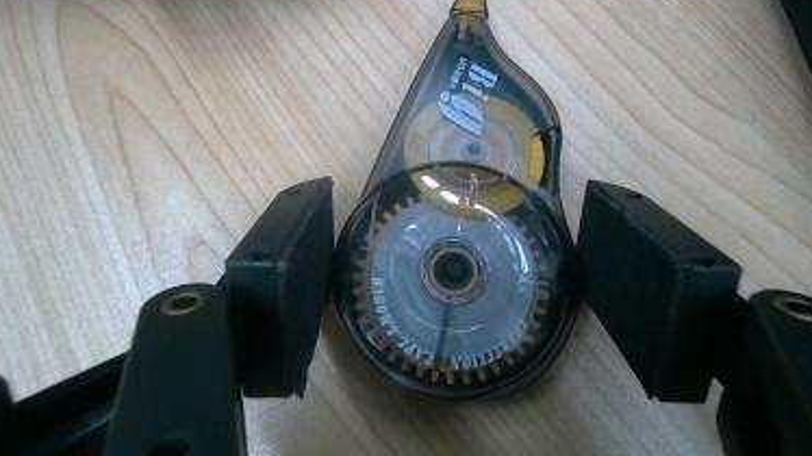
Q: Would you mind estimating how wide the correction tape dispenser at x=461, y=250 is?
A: 1.6 inches
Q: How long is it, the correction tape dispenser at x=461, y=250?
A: 2.4 inches
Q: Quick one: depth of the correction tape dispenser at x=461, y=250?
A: 3.2 inches
